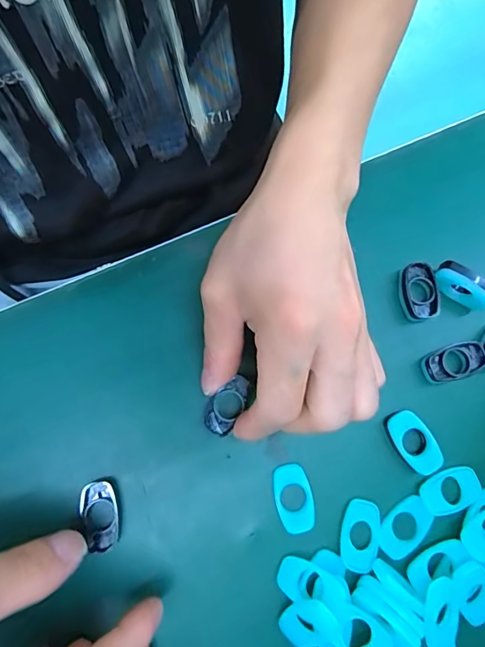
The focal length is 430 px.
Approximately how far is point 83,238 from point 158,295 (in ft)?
0.431

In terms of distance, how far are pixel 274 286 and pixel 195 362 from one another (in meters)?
0.086

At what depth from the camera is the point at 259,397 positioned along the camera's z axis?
0.617ft

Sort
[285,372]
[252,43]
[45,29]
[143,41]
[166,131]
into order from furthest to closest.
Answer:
1. [166,131]
2. [252,43]
3. [143,41]
4. [45,29]
5. [285,372]

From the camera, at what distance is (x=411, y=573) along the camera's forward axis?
0.721ft

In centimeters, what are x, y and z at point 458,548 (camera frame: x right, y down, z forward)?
(10.6, 11.0, 21.9)

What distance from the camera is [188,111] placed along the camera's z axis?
0.286 metres

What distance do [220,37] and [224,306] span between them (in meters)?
0.171

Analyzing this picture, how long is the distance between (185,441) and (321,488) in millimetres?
75

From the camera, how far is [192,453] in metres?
0.234

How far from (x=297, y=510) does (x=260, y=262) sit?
12.9cm

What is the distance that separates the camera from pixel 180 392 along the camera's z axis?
0.242 meters

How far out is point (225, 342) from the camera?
8.20 inches

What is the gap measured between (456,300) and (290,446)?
0.128 metres

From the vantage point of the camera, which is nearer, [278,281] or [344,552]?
[278,281]

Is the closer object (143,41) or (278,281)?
(278,281)

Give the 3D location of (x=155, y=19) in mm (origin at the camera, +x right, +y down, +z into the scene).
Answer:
(-47, -165, 227)

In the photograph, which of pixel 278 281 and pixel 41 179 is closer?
pixel 278 281

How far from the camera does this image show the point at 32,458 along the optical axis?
0.749 feet

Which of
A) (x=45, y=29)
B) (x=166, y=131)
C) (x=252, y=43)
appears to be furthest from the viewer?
(x=166, y=131)

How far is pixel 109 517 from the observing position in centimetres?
21.9

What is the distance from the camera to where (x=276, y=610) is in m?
0.215

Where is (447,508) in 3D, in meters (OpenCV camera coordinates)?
(0.103, 0.093, 0.223)
